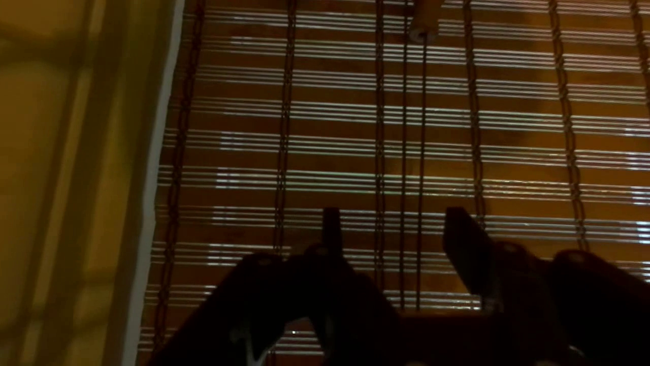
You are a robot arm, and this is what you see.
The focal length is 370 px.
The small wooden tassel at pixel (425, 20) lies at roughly 0.210 m from the camera.
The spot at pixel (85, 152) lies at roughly 0.158 m from the camera.
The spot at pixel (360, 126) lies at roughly 0.196 m from the camera.
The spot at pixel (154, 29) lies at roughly 0.189 m from the camera.
